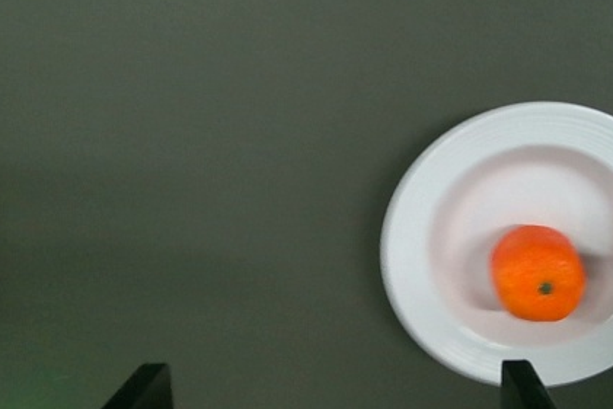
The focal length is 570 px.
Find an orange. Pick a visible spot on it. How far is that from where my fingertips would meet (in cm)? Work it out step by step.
Where the fingertips would meet: pixel (338, 398), depth ≈ 16.4 cm
Orange: pixel (539, 280), depth ≈ 34.8 cm
Forward = object depth - fingertip depth = 34.8 - 16.4 = 18.4 cm
Right of the fingertips ≈ 11.2 cm
Down from the fingertips ≈ -0.3 cm
Distance = √(forward² + right² + down²) = √(18.4² + 11.2² + (-0.3)²) = 21.5 cm
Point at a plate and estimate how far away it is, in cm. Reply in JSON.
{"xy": [568, 168], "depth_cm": 39.8}
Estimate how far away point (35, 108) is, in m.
0.43
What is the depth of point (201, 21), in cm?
40.5
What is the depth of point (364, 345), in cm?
46.3
